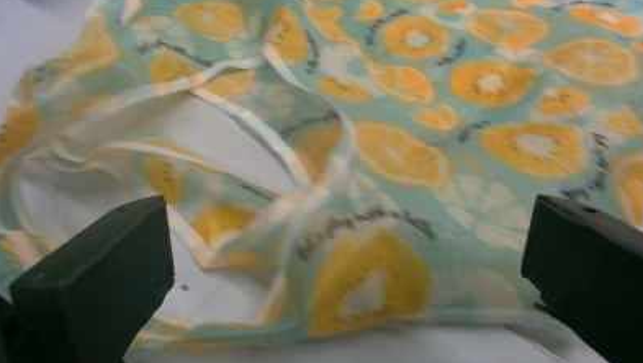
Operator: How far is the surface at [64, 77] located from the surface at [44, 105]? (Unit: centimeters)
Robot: 1.7cm.
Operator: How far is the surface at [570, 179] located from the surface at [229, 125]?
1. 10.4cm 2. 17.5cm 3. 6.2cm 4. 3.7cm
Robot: 2. 17.5cm
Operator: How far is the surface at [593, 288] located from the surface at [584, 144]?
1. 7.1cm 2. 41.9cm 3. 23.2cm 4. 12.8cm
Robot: 4. 12.8cm
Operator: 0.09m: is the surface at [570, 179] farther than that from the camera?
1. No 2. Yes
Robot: 2. Yes
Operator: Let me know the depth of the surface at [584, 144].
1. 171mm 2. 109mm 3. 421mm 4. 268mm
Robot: 1. 171mm
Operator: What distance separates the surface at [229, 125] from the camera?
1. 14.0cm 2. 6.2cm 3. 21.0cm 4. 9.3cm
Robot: 3. 21.0cm
